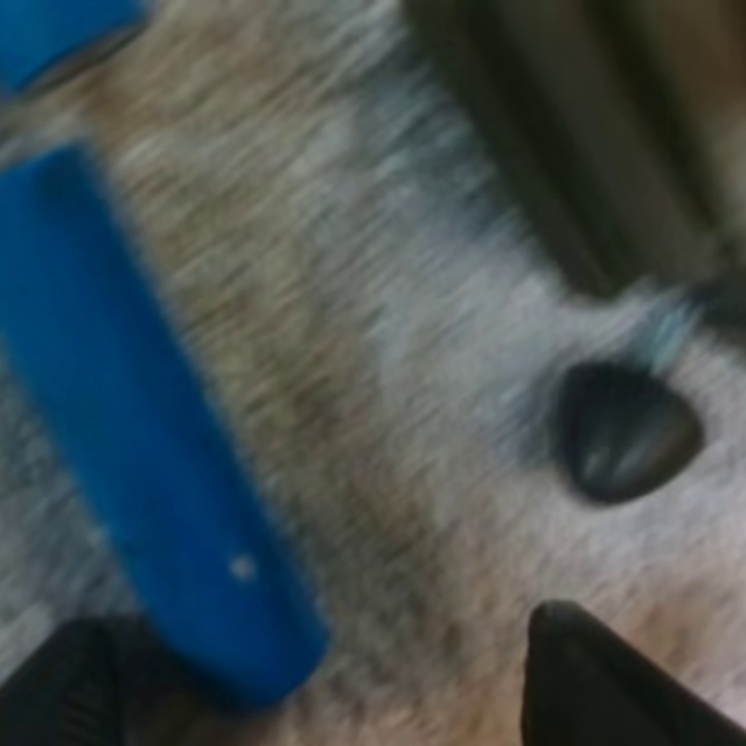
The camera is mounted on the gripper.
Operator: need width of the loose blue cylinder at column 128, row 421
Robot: roughly 1.7 cm
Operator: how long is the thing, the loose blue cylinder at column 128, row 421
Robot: Probably 6.5 cm.
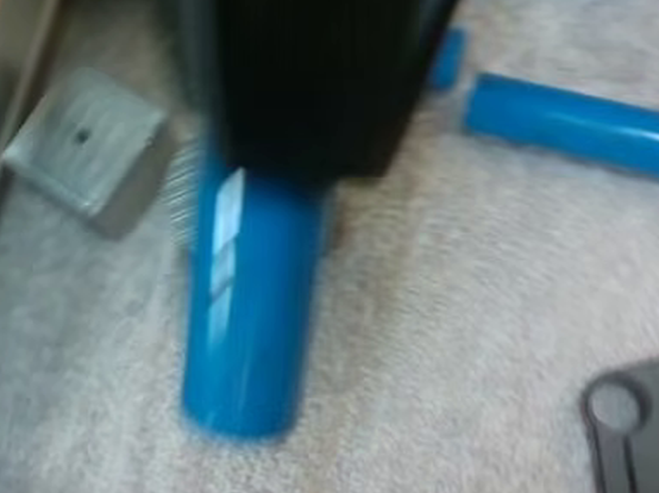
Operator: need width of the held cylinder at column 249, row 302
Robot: roughly 1.6 cm
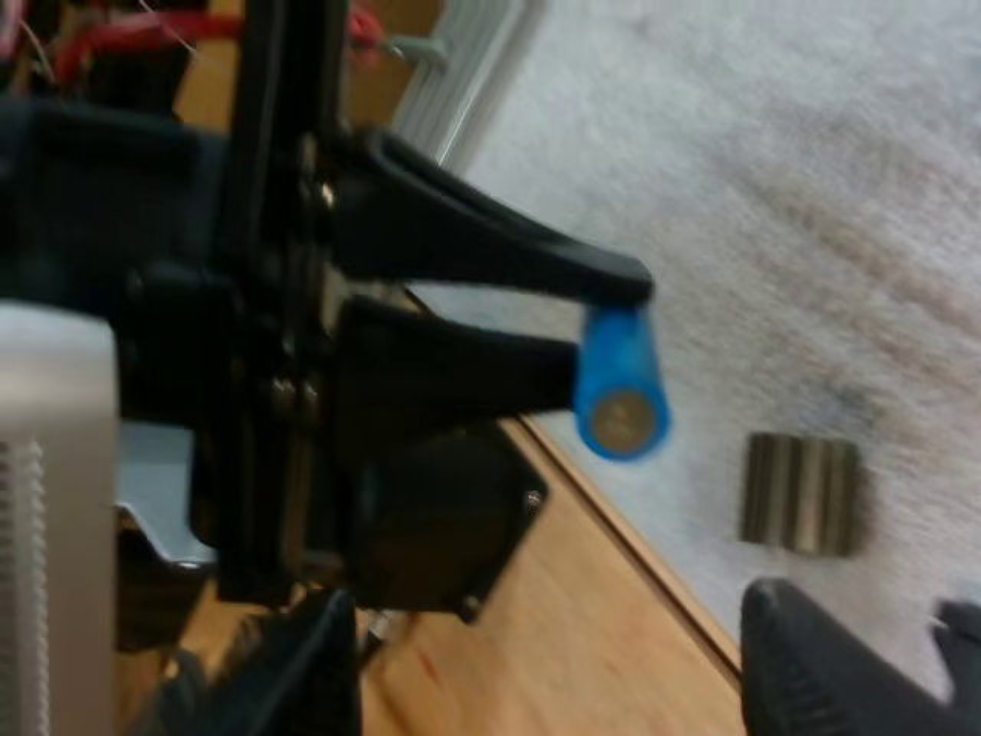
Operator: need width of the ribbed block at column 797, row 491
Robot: roughly 4.3 cm
